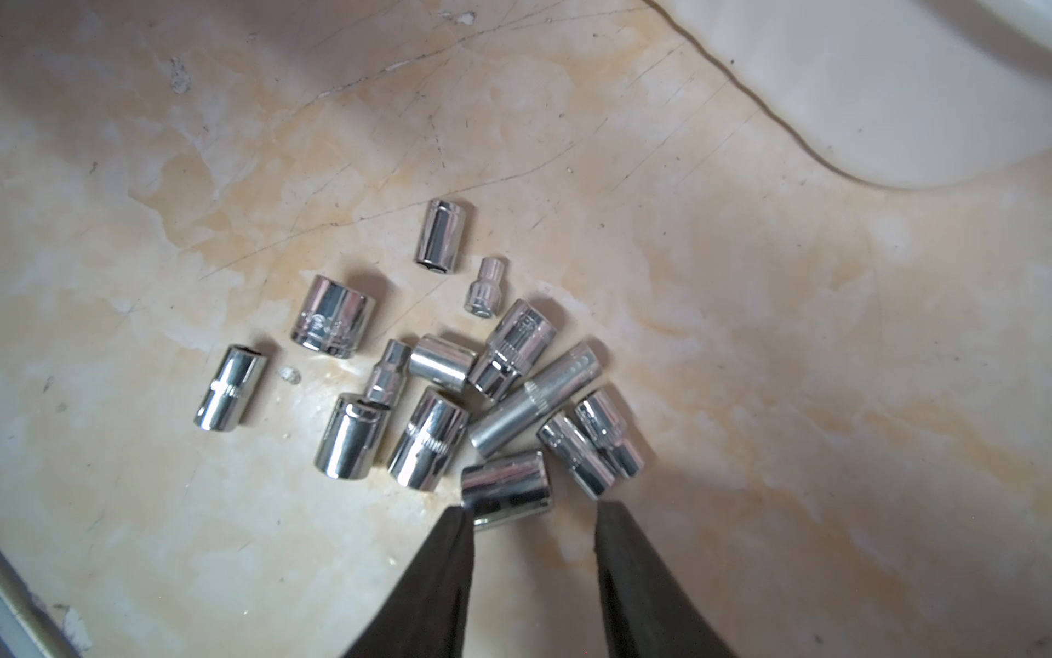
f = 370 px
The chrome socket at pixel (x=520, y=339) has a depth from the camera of 11.6 centimeters.
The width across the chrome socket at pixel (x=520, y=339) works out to 1.6 centimeters.
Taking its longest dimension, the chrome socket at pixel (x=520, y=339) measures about 3.0 centimeters.
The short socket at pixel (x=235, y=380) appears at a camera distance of 12.1 centimeters.
